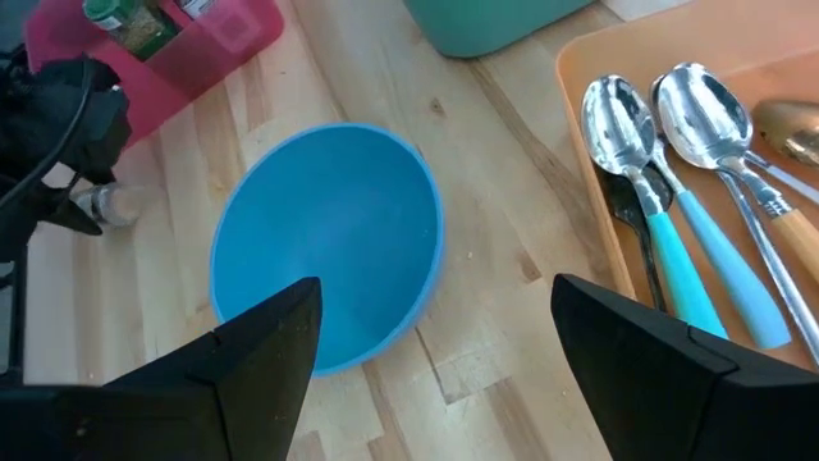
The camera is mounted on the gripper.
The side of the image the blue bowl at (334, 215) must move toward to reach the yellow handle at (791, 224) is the right.
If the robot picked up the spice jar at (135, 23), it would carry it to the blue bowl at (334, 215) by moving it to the right in the frame.
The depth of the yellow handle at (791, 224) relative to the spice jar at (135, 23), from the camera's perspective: closer.
